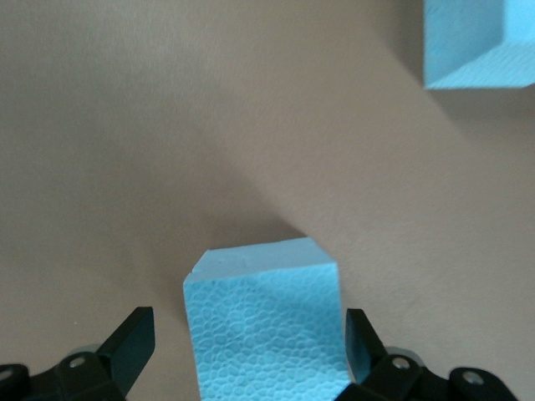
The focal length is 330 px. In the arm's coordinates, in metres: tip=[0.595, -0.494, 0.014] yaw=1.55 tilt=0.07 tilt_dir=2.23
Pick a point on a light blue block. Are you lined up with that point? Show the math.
Light blue block: pixel (263, 327)
Where the gripper would land: (249, 326)
Gap right in the picture ≈ 0.006 m
Gap up in the picture ≈ 0.016 m
Picture right, in the arm's axes = (cos(yaw), sin(yaw)) = (cos(1.55), sin(1.55)) = (0.021, 1.000)
Picture up, in the arm's axes = (-sin(yaw), cos(yaw)) = (-1.000, 0.021)
Move = gap right × picture right + gap up × picture up = 0.006 × (0.021, 1.000) + 0.016 × (-1.000, 0.021) = (-0.016, 0.006) m
New position = tip + move = (0.595, -0.494) + (-0.016, 0.006) = (0.579, -0.488) m
Length of the move = √((-0.016)² + 0.006²) = 0.017 m
Lined up (within 0.02 m)? 0.017 < 0.02, so yes
